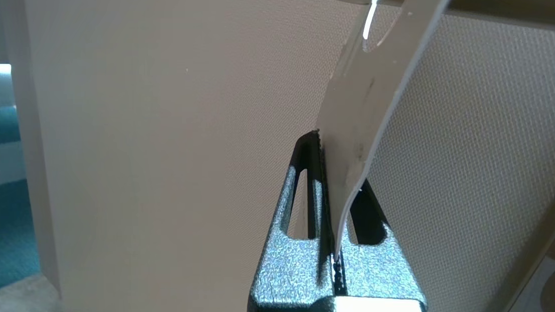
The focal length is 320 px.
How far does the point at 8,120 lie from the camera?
204.9 cm

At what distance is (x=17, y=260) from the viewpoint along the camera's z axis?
3.844ft

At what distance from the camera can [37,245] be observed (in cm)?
111.0

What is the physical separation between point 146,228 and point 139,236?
0.113ft

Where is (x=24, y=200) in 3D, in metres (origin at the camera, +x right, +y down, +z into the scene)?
(-1.089, 0.191, 1.427)

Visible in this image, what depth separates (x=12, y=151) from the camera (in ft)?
5.743

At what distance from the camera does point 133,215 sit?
0.391 m

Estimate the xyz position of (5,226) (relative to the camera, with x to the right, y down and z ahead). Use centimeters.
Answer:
(-106.5, 27.8, 130.1)

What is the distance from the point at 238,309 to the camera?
28.1 centimetres

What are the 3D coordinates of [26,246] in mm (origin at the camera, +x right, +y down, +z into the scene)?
(-931, 337, 1225)

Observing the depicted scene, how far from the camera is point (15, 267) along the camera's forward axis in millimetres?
1144

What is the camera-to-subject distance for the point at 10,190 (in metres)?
1.487

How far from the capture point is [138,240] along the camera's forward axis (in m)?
0.398
